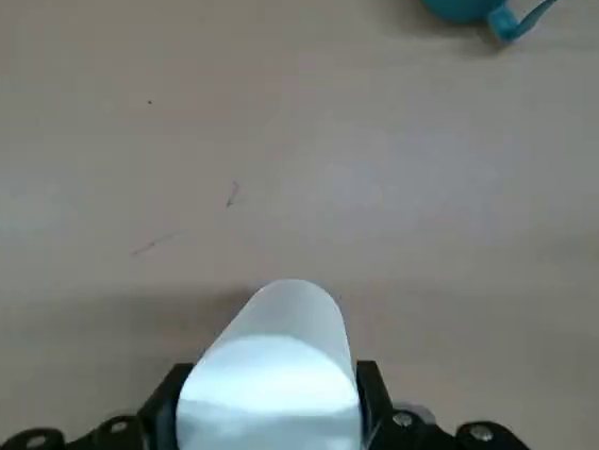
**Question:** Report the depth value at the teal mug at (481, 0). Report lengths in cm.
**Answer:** 27.9cm

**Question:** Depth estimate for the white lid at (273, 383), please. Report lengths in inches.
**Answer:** 4.6in

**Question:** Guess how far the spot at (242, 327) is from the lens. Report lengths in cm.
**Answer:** 13.4cm

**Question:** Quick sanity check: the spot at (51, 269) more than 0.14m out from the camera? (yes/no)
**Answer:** Yes

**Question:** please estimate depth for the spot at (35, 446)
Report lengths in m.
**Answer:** 0.095m

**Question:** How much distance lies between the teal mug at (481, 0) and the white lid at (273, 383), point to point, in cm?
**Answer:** 28.7cm

